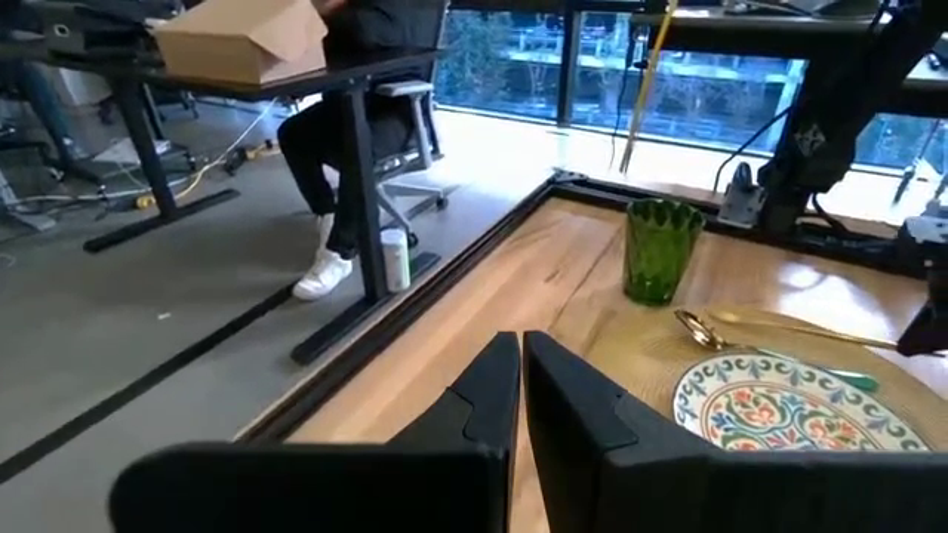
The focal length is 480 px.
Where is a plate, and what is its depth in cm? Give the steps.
Position in the image: (759, 401)
Edge pixels: (674, 401), (878, 403)
Apparent size = sqrt((878 - 674)**2 + (403 - 401)**2) = 204 px
Actual size ~ 18.1 cm
Distance = focal length * actual size / apparent size = 480 * 18.1 / 204 = 42.6 cm
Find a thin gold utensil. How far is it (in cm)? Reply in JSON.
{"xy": [726, 317], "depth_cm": 55.3}
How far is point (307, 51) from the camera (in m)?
1.173
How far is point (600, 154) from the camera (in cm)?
311.1
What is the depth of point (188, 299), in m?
1.812
